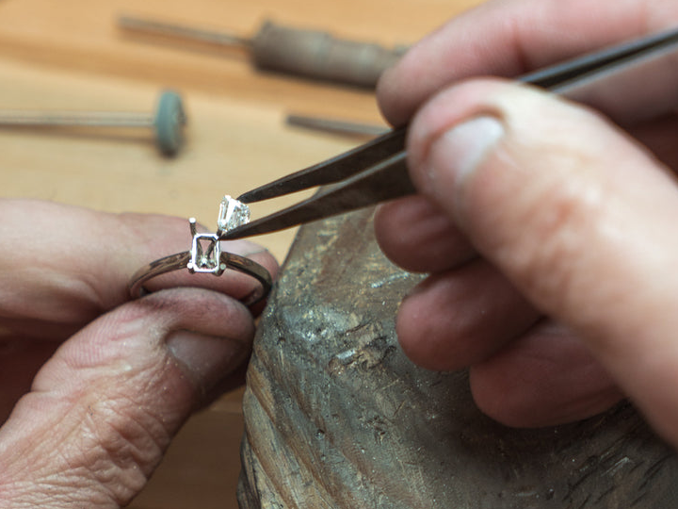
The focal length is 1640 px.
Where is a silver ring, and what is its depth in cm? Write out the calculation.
Pixel: (206, 265)
Endpoints: (137, 271), (270, 272)
Apparent size = √((270 − 137)² + (272 − 271)²) = 133 px
Real size ≈ 1.9 cm
Distance from the camera = focal length × real size / apparent size = 1640 × 1.9 / 133 = 23.4 cm
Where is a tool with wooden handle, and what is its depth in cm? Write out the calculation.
Pixel: (286, 49)
Endpoints: (118, 23), (396, 61)
Apparent size = √((396 − 118)² + (61 − 23)²) = 281 px
Real size ≈ 5.3 cm
Distance from the camera = focal length × real size / apparent size = 1640 × 5.3 / 281 = 30.9 cm
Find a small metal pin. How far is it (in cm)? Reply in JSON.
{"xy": [76, 121], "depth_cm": 29.5}
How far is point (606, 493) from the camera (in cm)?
22.1
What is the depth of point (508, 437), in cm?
22.4
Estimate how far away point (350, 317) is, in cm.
23.0
